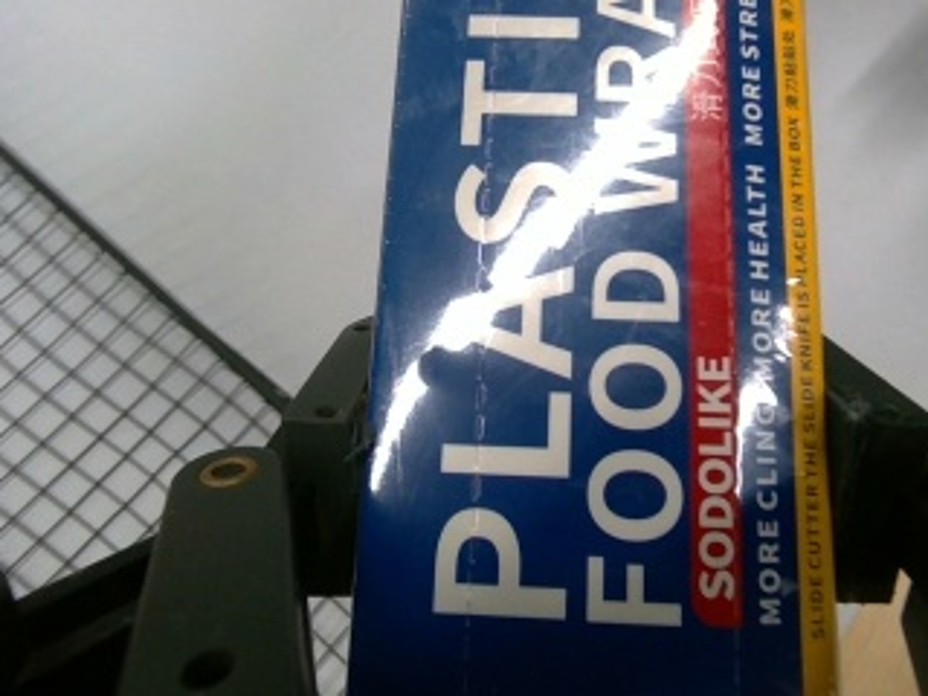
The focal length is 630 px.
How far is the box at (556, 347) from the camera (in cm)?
7.5
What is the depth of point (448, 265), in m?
0.077
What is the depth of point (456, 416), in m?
0.073
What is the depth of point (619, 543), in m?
0.069
